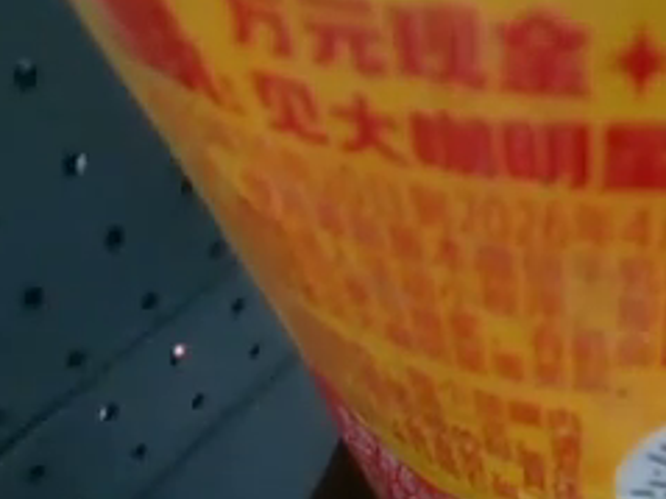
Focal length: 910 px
* **the point at (104, 480) camera distance (millimetres):** 279
* **range offset the point at (165, 271) behind the point at (469, 302) (millimetres):** 222
* **3D dist the point at (469, 302) to the point at (165, 271) (millimetres):** 227
* **proximity winner the point at (366, 54) vs the point at (207, 335):** point at (366, 54)
* **the point at (68, 324) observed depth (millimetres):** 250
